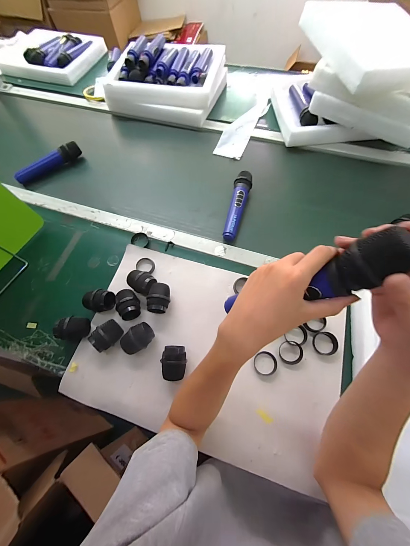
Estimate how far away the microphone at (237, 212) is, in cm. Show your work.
Edge pixels: (245, 170), (229, 244)
Physical size across the line of sight ≈ 19.3 cm
Apparent size = √((245 - 229)² + (244 - 170)²) = 76 px
Focal length ≈ 220 px
Depth = focal length · physical size / apparent size = 220 · 19.3 / 76 = 55.9 cm
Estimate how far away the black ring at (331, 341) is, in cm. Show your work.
Edge pixels: (312, 343), (338, 343)
Physical size across the line of sight ≈ 5.1 cm
Apparent size = 338 - 312 = 26 px
Depth = focal length · physical size / apparent size = 220 · 5.1 / 26 = 43.2 cm
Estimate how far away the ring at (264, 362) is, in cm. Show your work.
Edge pixels: (265, 350), (265, 376)
Physical size across the line of sight ≈ 5.0 cm
Apparent size = 376 - 350 = 26 px
Depth = focal length · physical size / apparent size = 220 · 5.0 / 26 = 42.3 cm
